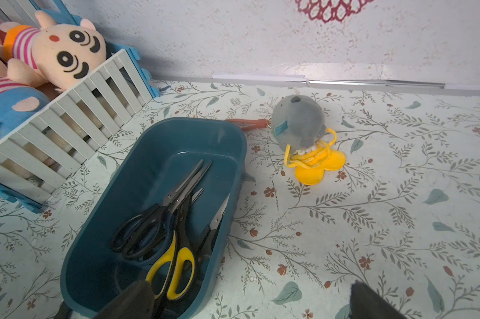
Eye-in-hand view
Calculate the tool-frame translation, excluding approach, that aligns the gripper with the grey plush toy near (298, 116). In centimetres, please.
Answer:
Right 6.6cm, up 2.5cm
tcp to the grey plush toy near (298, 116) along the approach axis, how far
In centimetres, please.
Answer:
23.1cm
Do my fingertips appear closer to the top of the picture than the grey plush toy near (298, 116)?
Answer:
No
